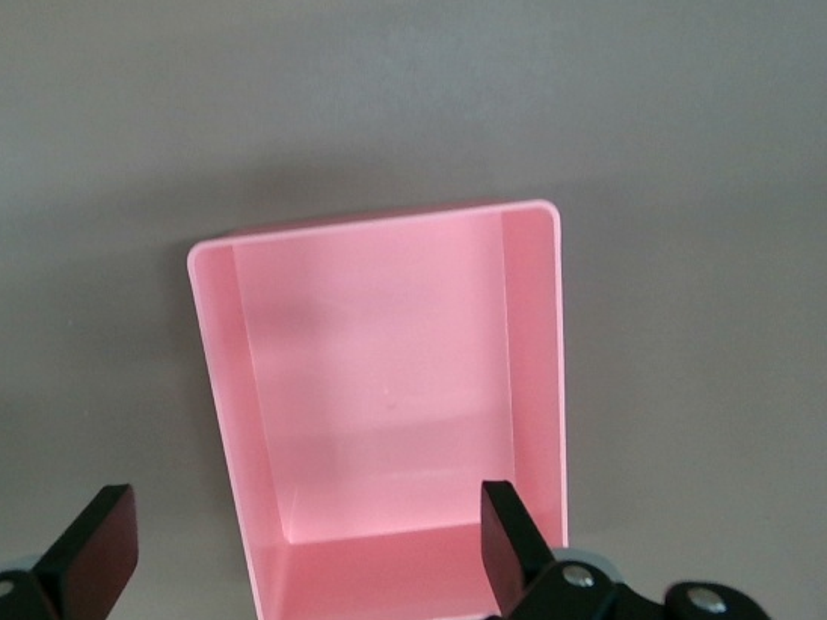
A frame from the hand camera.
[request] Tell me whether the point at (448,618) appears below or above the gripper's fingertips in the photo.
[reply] below
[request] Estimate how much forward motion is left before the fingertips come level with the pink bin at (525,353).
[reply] 0.291 m
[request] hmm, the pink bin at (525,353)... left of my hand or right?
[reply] right
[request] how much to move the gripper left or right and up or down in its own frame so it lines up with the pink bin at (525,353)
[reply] right by 0.153 m, down by 0.032 m
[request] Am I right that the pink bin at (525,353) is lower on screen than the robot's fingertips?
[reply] no
